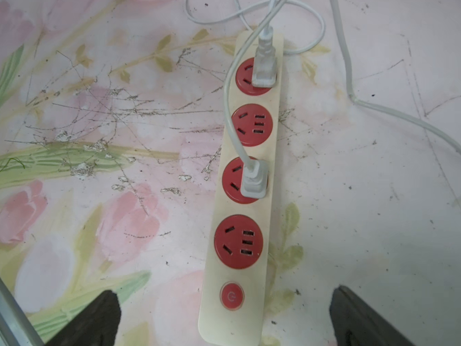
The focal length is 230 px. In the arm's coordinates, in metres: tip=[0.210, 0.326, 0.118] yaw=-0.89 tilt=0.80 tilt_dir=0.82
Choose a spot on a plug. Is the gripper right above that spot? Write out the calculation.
Plug: pixel (256, 173)
Going straight down, the gripper lands at: (238, 280)
Offset right in the picture ~ 0.016 m
Offset up in the picture ~ 0.066 m
Picture right, in the arm's axes = (cos(yaw), sin(yaw)) = (cos(-0.89), sin(-0.89)) = (0.629, -0.777)
Picture up, in the arm's axes = (-sin(yaw), cos(yaw)) = (0.777, 0.629)
Move = offset right * picture right + offset up * picture up = 0.016 * (0.629, -0.777) + 0.066 * (0.777, 0.629) = (0.061, 0.029) m
New position = tip + move = (0.210, 0.326) + (0.061, 0.029) = (0.271, 0.355) m
Distance to move = sqrt(0.061**2 + 0.029**2) = 0.068 m
Lined up (within 0.02 m)? 0.068 >= 0.02, so no
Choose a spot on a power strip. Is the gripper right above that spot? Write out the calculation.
Power strip: pixel (231, 315)
Going straight down, the gripper lands at: (238, 280)
Offset right in the picture ~ -0.005 m
Offset up in the picture ~ -0.022 m
Picture right, in the arm's axes = (cos(yaw), sin(yaw)) = (cos(-0.89), sin(-0.89)) = (0.629, -0.777)
Picture up, in the arm's axes = (-sin(yaw), cos(yaw)) = (0.777, 0.629)
Move = offset right * picture right + offset up * picture up = -0.005 * (0.629, -0.777) + (-0.022) * (0.777, 0.629) = (-0.020, -0.010) m
New position = tip + move = (0.210, 0.326) + (-0.020, -0.010) = (0.190, 0.316) m
Distance to move = sqrt((-0.020)**2 + (-0.010)**2) = 0.022 m
Lined up (within 0.02 m)? 0.022 >= 0.02, so no
